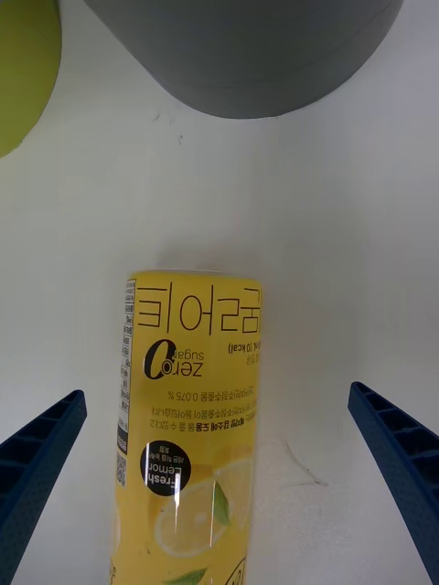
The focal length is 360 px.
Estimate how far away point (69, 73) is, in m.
0.234
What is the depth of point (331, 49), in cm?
15.3
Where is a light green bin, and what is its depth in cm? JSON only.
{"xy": [23, 69], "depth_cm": 20.9}
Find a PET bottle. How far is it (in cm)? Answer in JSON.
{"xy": [187, 430], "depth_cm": 14.0}
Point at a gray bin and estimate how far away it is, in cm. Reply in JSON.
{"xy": [243, 50], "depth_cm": 13.9}
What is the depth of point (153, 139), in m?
0.217
